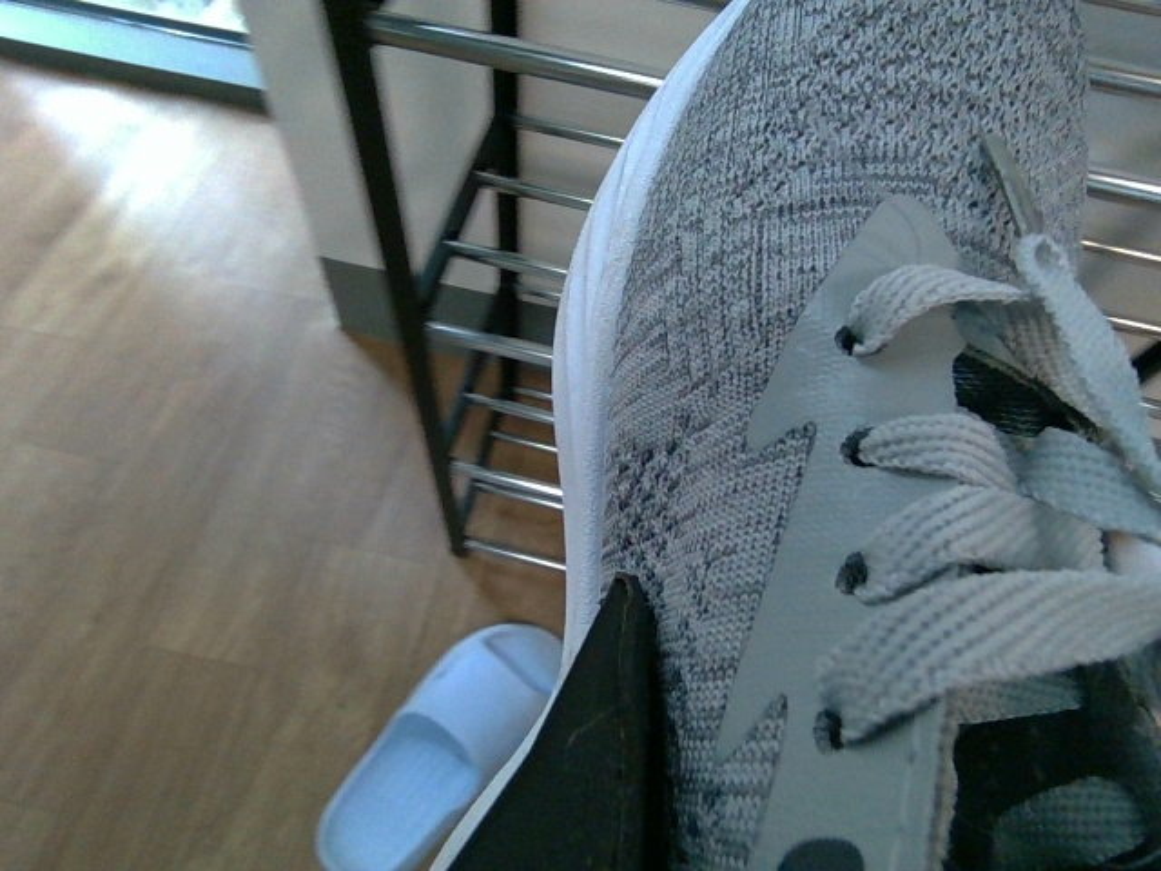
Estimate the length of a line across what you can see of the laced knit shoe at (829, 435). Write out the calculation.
Actual size: about 6.0 cm
Edges: (610, 435), (1149, 435)
Size in the image = 1149 - 610 = 539 px
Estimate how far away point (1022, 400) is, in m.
0.078
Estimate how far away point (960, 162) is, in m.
0.096
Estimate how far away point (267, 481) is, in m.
0.687
